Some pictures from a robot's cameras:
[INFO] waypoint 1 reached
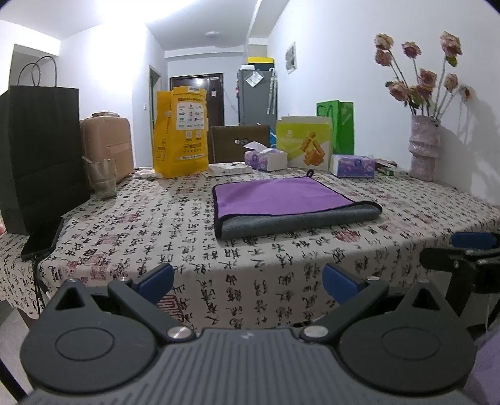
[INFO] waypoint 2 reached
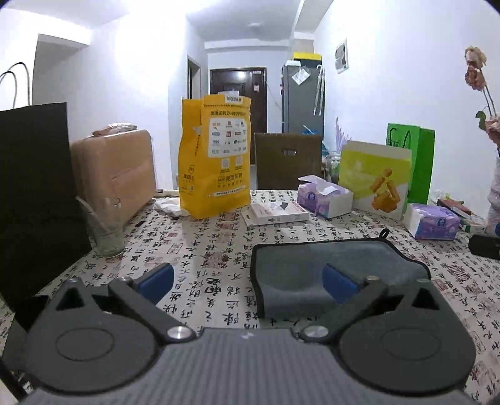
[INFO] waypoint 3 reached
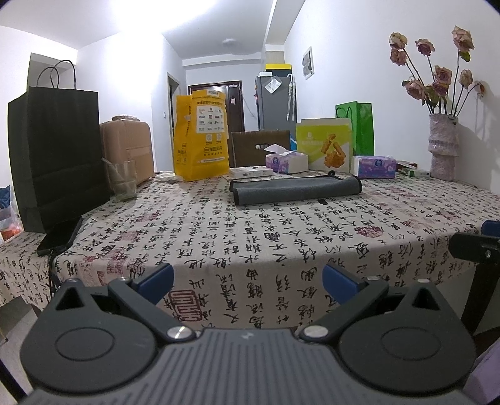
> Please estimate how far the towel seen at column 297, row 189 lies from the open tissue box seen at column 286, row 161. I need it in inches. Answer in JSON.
{"result_in": 12.6}
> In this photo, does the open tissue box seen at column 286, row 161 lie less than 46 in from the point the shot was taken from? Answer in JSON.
{"result": true}
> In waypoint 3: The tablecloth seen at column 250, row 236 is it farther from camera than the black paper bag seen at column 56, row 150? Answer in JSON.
{"result": false}
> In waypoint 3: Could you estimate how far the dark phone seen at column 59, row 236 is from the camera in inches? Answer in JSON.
{"result_in": 13.1}
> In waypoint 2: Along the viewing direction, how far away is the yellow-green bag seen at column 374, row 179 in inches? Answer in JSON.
{"result_in": 23.1}
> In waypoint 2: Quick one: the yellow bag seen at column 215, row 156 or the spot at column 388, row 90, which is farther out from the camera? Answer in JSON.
{"result": "spot at column 388, row 90"}
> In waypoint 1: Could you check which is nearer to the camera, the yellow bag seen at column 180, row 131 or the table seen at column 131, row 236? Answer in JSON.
{"result": "table"}
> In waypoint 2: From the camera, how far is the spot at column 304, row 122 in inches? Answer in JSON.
{"result_in": 120.3}
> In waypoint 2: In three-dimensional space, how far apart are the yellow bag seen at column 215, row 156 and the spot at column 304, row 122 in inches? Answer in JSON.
{"result_in": 112.9}
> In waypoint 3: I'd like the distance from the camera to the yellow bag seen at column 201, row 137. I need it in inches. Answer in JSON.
{"result_in": 29.4}
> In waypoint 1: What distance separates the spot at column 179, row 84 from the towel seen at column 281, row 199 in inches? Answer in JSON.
{"result_in": 201.6}
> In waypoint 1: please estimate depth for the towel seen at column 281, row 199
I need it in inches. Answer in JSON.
{"result_in": 19.3}
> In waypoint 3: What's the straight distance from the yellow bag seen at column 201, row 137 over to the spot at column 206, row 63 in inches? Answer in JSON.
{"result_in": 185.8}
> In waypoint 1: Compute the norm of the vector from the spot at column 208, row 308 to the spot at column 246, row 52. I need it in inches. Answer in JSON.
{"result_in": 180.8}
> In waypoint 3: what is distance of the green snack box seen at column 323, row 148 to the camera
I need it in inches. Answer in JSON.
{"result_in": 32.0}
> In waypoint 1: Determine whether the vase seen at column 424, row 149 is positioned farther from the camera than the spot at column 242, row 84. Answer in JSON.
{"result": false}
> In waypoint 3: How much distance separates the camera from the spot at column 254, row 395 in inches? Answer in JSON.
{"result_in": 1.4}
